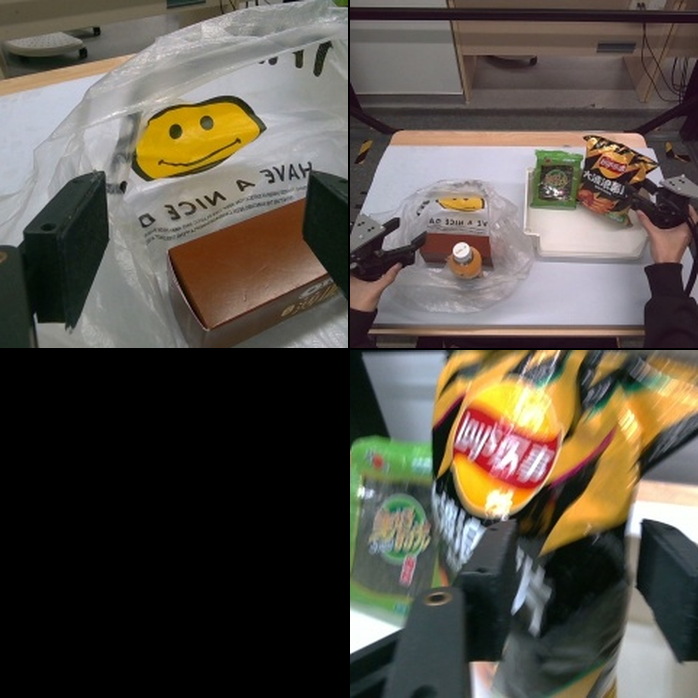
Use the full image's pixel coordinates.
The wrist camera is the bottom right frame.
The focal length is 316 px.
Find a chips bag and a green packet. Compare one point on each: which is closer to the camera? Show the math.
Chips bag: at (520, 452), depth: about 9.9 cm
Green packet: at (392, 530), depth: about 24.0 cm
Compare the depths: 9.9 < 24.0
Closer to the camera: chips bag
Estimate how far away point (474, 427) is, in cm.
11.2
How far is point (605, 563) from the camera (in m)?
0.095
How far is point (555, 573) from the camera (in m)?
0.096
